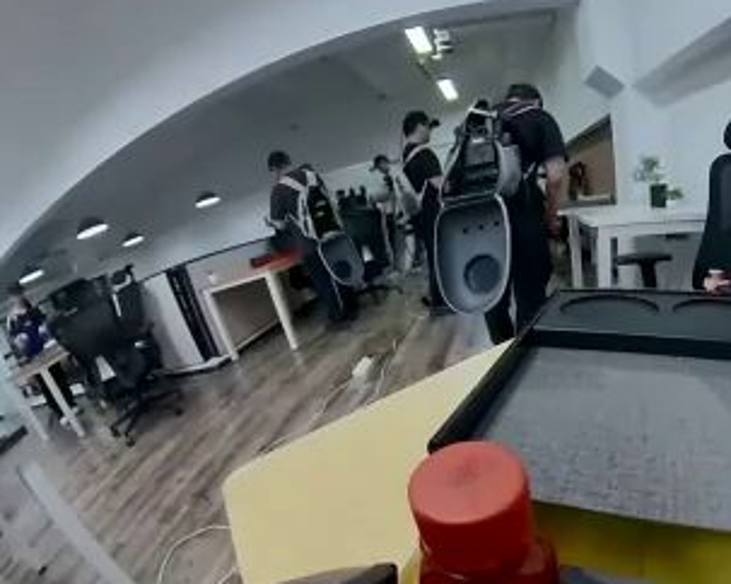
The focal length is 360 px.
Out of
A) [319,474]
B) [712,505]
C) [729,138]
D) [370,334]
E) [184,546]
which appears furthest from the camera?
[370,334]

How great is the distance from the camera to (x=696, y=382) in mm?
150

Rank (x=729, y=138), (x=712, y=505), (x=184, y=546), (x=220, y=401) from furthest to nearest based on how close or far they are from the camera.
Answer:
(x=220, y=401)
(x=184, y=546)
(x=729, y=138)
(x=712, y=505)

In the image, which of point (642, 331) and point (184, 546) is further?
point (184, 546)

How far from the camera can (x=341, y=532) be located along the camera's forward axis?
205mm

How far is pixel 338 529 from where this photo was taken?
20.7cm

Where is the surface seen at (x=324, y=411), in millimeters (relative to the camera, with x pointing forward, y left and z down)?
(2081, 257, 679)

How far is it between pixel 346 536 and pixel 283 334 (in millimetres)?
4028

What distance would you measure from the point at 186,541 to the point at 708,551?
5.784 feet

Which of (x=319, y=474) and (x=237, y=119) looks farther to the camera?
(x=237, y=119)

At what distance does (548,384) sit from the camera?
19.4 centimetres

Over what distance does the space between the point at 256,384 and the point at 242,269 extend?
1669 mm

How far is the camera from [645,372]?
0.576 feet

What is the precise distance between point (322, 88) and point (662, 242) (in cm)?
537.1

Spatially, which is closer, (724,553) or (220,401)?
(724,553)

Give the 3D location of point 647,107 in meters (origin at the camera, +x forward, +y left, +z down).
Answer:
(1.763, -1.574, -1.233)

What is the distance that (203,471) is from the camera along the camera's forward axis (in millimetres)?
1799

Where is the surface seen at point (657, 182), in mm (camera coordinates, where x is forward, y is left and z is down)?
(1546, -1450, -671)

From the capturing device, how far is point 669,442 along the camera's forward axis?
11.8 cm

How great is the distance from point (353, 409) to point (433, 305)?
170.2cm

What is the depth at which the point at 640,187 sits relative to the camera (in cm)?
166.1

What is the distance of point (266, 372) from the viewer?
305.3cm

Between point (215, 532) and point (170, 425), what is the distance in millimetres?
1469
